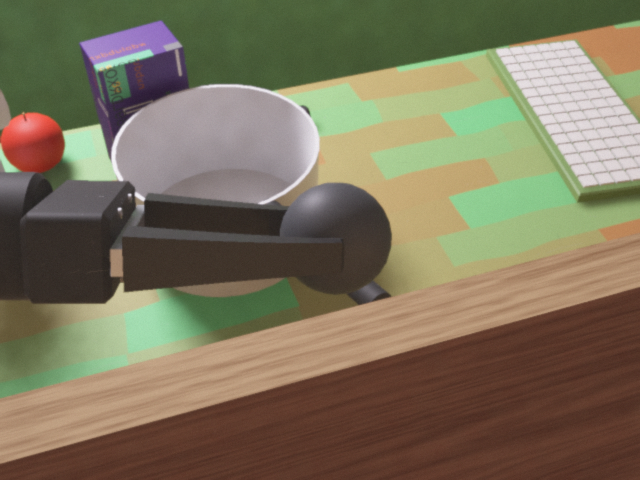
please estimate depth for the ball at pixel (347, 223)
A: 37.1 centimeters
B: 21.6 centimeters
A: 37.1 centimeters
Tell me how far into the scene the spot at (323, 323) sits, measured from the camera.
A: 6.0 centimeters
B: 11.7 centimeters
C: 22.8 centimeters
C: 22.8 centimeters
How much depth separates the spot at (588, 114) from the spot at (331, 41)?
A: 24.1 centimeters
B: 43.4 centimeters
B: 43.4 centimeters
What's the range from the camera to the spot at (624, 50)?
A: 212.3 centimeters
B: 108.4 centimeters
B: 108.4 centimeters
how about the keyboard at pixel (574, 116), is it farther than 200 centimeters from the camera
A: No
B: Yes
A: No
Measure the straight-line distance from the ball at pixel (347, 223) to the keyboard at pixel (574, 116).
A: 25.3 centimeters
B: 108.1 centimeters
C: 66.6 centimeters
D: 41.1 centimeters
C: 66.6 centimeters
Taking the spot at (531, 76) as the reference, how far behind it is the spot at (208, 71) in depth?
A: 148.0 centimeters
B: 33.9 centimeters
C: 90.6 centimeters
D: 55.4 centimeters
B: 33.9 centimeters
